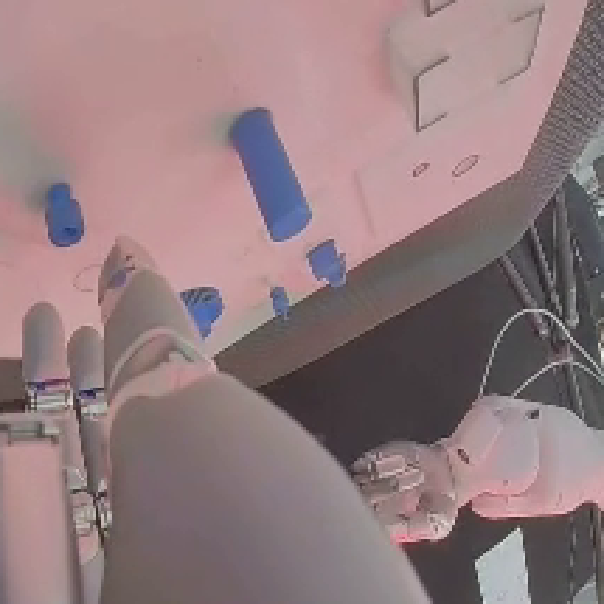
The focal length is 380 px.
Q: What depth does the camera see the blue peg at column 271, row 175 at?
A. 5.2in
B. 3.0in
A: A
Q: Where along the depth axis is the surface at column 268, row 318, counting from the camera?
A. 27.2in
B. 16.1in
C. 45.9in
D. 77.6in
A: B
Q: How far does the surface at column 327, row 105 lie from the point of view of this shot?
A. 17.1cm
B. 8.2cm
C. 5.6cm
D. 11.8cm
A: A
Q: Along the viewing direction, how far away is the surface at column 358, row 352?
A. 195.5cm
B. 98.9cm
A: B
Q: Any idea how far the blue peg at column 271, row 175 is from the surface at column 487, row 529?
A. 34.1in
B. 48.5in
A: B
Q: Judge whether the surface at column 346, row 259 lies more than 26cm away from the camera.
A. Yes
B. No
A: A
